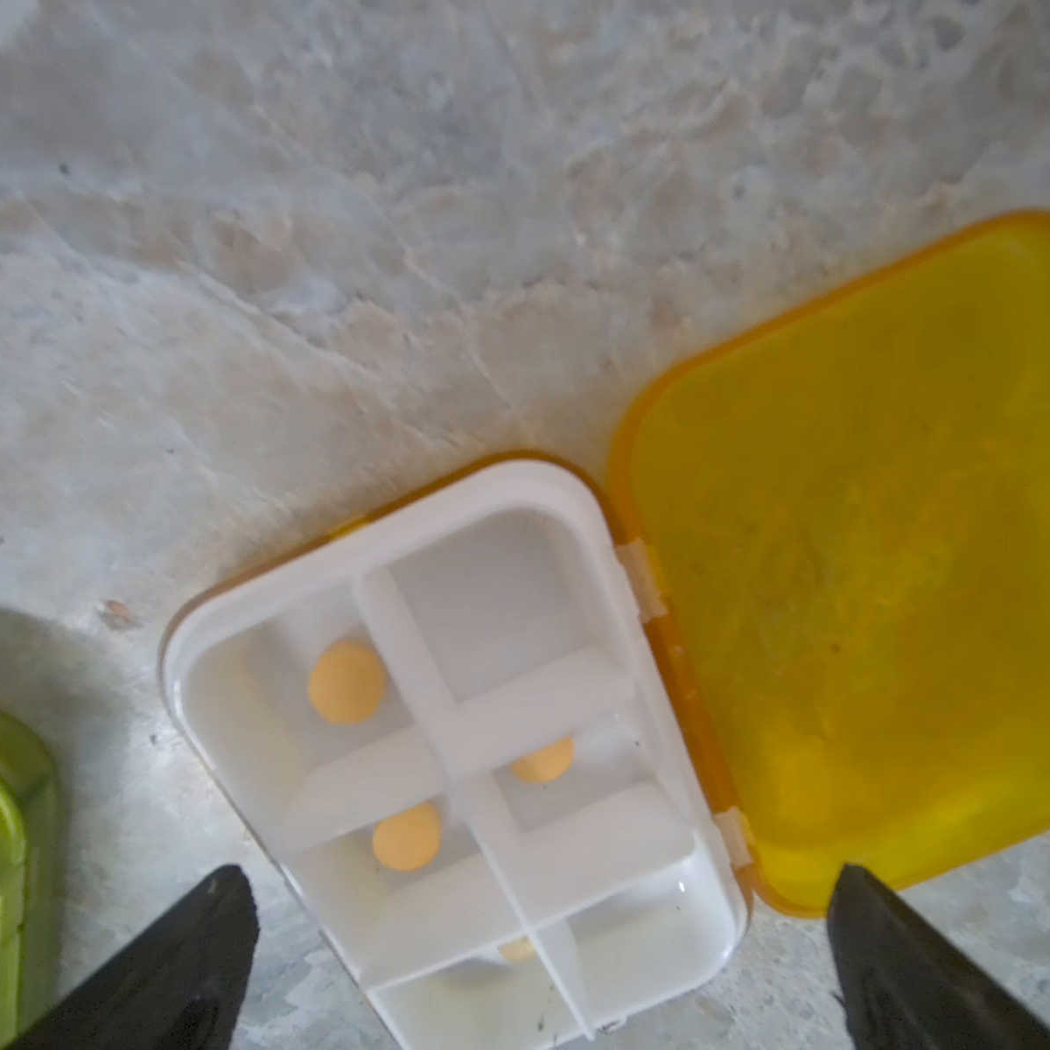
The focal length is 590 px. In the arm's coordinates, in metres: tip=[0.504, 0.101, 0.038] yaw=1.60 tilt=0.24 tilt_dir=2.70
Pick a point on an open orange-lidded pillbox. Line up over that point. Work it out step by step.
Open orange-lidded pillbox: pixel (440, 755)
Where the gripper would land: (522, 817)
Gap right in the image ≈ -0.015 m
Gap up in the image ≈ 0.012 m
Image right, in the arm's axes = (cos(yaw), sin(yaw)) = (cos(1.60), sin(1.60)) = (-0.029, 1.000)
Image up, in the arm's axes = (-sin(yaw), cos(yaw)) = (-1.000, -0.029)
Move = gap right × image right + gap up × image up = -0.015 × (-0.029, 1.000) + 0.012 × (-1.000, -0.029) = (-0.012, -0.015) m
Goal = tip + move = (0.504, 0.101) + (-0.012, -0.015) = (0.492, 0.086) m
Distance to move = √((-0.012)² + (-0.015)²) = 0.019 m
Already lined up (within 0.02 m)? 0.019 < 0.02, so yes
